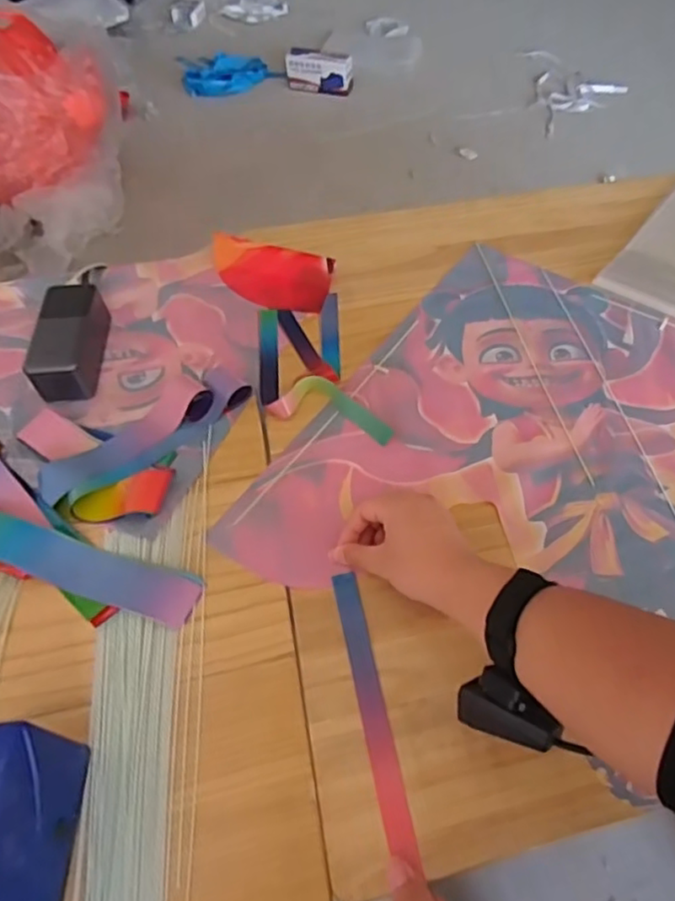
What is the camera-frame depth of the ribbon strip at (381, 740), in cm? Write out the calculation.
Edges: (340, 574), (406, 864)
Actual span across the view ~ 23.5 cm
Span in pixels = sqrt((406 - 340)**2 + (864 - 574)**2) = 297 px
Focal length ~ 630 px
Depth = focal length * actual span / span in pixels = 630 * 23.5 / 297 = 49.8 cm
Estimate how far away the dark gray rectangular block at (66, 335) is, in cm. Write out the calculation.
Edges: (80, 282), (54, 403)
Actual span across the view ~ 13.6 cm
Span in pixels = sqrt((80 - 54)**2 + (403 - 282)**2) = 124 px
Depth = focal length * actual span / span in pixels = 630 * 13.6 / 124 = 69.1 cm
